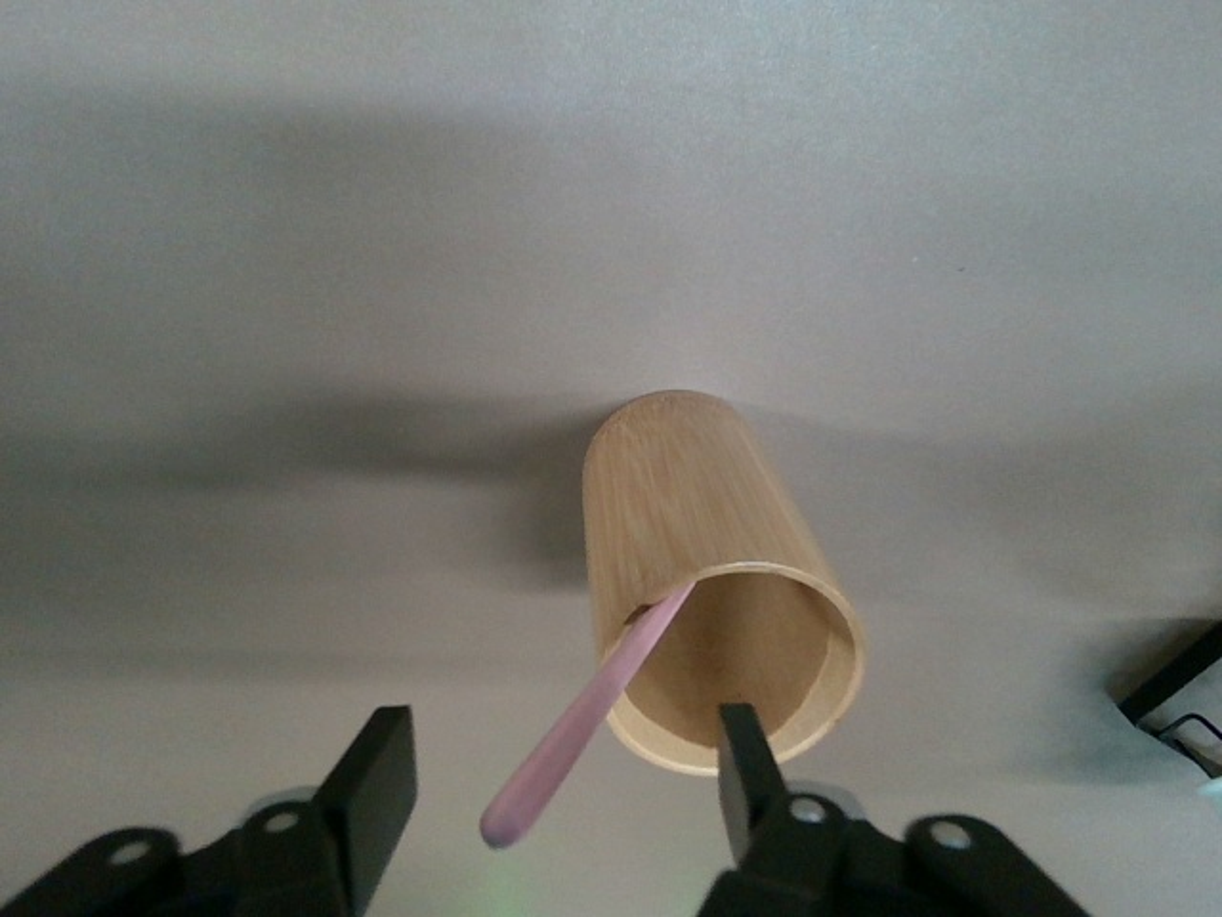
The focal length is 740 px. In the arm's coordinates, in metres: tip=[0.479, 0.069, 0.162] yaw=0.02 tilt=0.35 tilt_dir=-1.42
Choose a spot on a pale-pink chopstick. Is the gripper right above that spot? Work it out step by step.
Pale-pink chopstick: at (520, 803)
Where the gripper would land: (565, 429)
Gap right in the image ~ -0.007 m
Gap up in the image ~ 0.018 m (measured parallel to the ground, though from here the point appears below the landing spot)
Image right, in the arm's axes = (cos(yaw), sin(yaw)) = (cos(0.02), sin(0.02)) = (1.000, 0.020)
Image up, in the arm's axes = (-sin(yaw), cos(yaw)) = (-0.020, 1.000)
Move = gap right * image right + gap up * image up = -0.007 * (1.000, 0.020) + 0.018 * (-0.020, 1.000) = (-0.007, 0.018) m
Goal = tip + move = (0.479, 0.069) + (-0.007, 0.018) = (0.472, 0.087) m
Length of the move = sqrt((-0.007)**2 + 0.018**2) = 0.019 m
Lined up (within 0.02 m)? 0.019 < 0.02, so yes
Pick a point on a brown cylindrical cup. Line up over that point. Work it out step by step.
Brown cylindrical cup: at (684, 501)
Where the gripper would land: (565, 429)
Gap right in the image ~ 0.037 m
Gap up in the image ~ 0.014 m (measured parallel to the ground, though from here the point appears below the landing spot)
Image right, in the arm's axes = (cos(yaw), sin(yaw)) = (cos(0.02), sin(0.02)) = (1.000, 0.020)
Image up, in the arm's axes = (-sin(yaw), cos(yaw)) = (-0.020, 1.000)
Move = gap right * image right + gap up * image up = 0.037 * (1.000, 0.020) + 0.014 * (-0.020, 1.000) = (0.037, 0.015) m
Goal = tip + move = (0.479, 0.069) + (0.037, 0.015) = (0.516, 0.084) m
Length of the move = sqrt(0.037**2 + 0.015**2) = 0.040 m
Already lined up (within 0.02 m)? 0.040 >= 0.02, so no
